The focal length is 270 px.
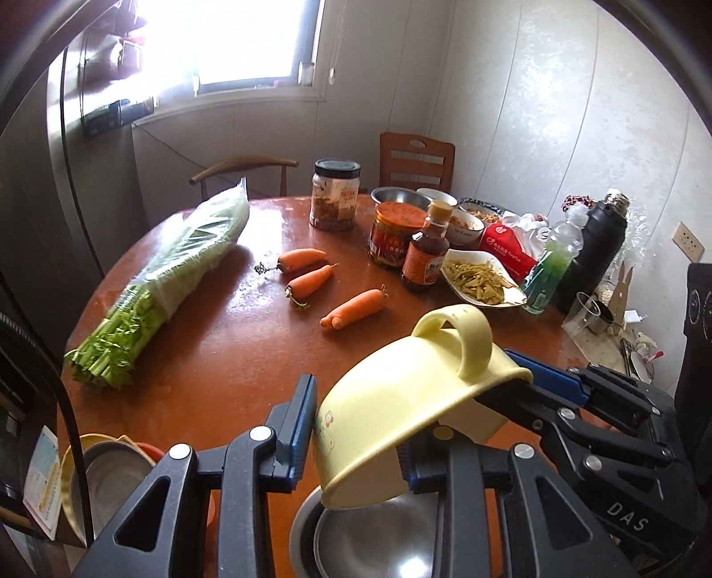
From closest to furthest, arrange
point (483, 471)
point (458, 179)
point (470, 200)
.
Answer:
point (483, 471), point (470, 200), point (458, 179)

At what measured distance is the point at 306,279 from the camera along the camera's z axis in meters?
0.387

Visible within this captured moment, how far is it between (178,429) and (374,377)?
0.263 meters

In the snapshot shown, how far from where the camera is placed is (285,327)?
1.170ft

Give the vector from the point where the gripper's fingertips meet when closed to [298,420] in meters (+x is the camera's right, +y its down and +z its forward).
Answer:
(-0.019, 0.003, -0.043)

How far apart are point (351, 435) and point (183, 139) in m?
1.356

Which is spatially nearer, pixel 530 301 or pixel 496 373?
pixel 496 373

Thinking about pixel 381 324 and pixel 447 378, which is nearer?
pixel 447 378

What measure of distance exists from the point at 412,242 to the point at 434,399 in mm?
357

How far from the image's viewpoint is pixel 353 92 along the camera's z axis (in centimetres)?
99.8

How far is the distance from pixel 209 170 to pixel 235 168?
5.02 inches

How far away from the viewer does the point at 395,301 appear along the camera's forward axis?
42.5 cm

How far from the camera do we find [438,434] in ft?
0.249

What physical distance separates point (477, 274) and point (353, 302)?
10.02 inches

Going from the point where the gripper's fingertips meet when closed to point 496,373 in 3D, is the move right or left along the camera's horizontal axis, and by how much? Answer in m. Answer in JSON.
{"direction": "right", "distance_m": 0.046}

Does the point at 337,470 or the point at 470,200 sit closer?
the point at 337,470

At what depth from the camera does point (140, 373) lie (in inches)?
10.41

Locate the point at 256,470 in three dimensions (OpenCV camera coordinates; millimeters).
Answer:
(-27, 44, 63)

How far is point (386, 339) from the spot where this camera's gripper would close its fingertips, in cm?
24.1

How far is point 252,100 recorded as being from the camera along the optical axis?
2.872ft

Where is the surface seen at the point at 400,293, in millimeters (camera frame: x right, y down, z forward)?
(77, -29, 441)

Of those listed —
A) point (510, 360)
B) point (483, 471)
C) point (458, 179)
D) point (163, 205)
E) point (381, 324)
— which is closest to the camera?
point (483, 471)

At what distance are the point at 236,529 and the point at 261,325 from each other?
32.8cm

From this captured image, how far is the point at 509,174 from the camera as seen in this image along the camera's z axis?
905mm

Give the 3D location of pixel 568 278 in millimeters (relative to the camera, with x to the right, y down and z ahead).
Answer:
(450, -68, 439)

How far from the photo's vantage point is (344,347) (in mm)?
349

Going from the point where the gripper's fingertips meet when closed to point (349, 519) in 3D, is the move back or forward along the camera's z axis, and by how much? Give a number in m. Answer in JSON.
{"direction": "forward", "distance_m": 0.057}
